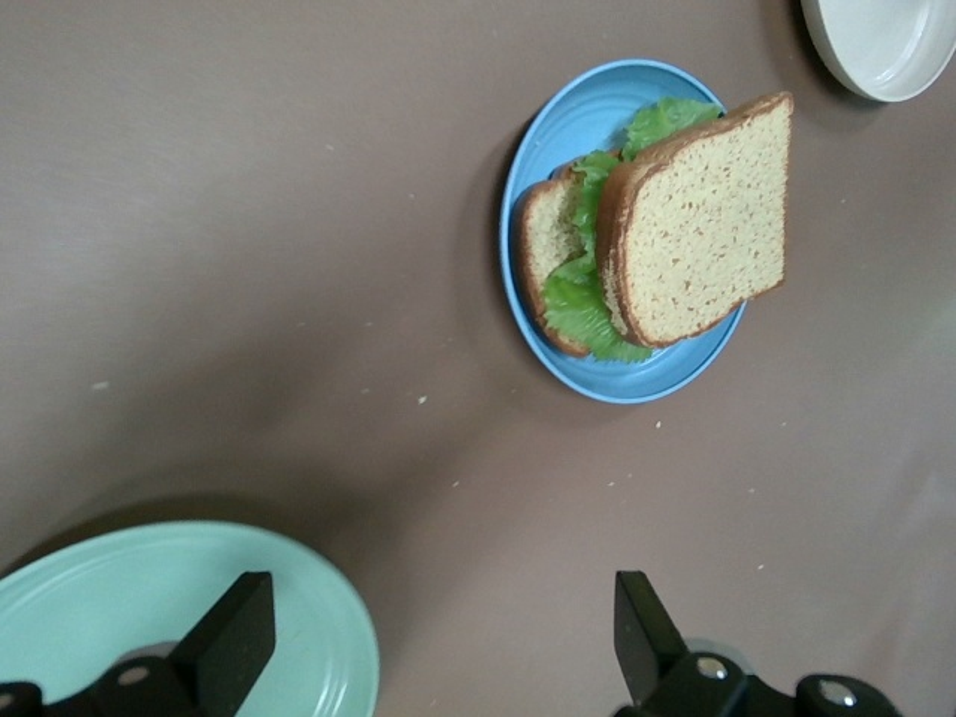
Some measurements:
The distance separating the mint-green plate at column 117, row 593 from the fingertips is 179 mm.
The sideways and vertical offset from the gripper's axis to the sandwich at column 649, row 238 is 92 mm right and 114 mm up.
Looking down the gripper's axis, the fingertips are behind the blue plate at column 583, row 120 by 182 mm.
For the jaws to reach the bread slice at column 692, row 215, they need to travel 119 mm right, 127 mm up and 146 mm forward.
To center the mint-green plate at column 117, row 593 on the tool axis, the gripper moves 151 mm left and 46 mm down.
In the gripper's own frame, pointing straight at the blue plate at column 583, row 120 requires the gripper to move up.
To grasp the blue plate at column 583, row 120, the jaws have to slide right.
